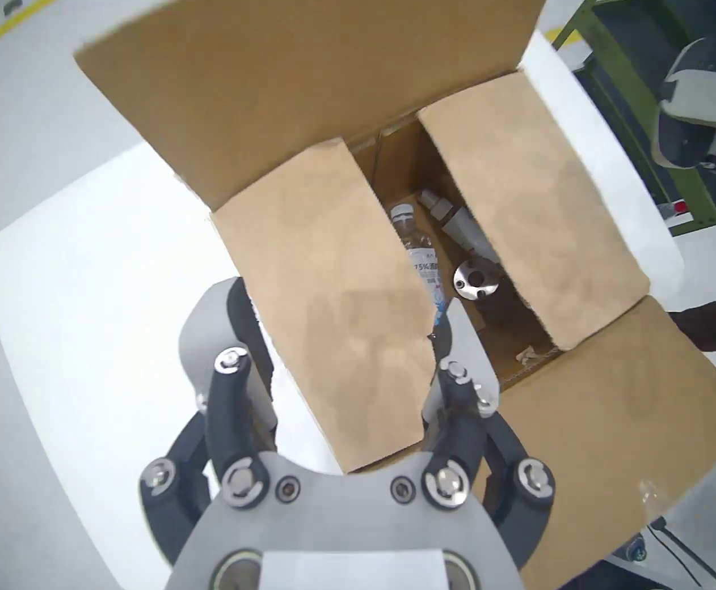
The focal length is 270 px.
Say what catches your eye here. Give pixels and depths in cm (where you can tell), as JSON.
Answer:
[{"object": "metal disc", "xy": [477, 278], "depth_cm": 35.6}, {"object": "clear bottle", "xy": [417, 257]}, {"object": "small bottle", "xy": [454, 224], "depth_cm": 35.3}]

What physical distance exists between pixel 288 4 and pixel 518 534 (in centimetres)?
23.0

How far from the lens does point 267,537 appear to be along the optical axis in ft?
0.165

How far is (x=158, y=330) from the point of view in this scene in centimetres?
35.2

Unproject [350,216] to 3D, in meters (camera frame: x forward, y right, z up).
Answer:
(0.209, -0.005, 0.060)

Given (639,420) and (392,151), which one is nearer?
(639,420)

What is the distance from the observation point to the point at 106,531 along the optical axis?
0.319m

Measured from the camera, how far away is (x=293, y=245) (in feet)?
0.669

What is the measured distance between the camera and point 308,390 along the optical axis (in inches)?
7.54

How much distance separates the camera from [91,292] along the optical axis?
0.347m

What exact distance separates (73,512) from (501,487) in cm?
56.1

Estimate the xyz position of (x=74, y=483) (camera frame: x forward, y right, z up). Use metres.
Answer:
(0.321, -0.396, -0.263)

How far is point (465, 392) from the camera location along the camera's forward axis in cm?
8.1

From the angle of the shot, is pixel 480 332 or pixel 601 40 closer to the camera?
pixel 480 332

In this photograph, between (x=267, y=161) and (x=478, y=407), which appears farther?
(x=267, y=161)

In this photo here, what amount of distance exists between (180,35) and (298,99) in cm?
7.2

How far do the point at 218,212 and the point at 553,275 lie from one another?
10.65 inches

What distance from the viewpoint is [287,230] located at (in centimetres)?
20.6
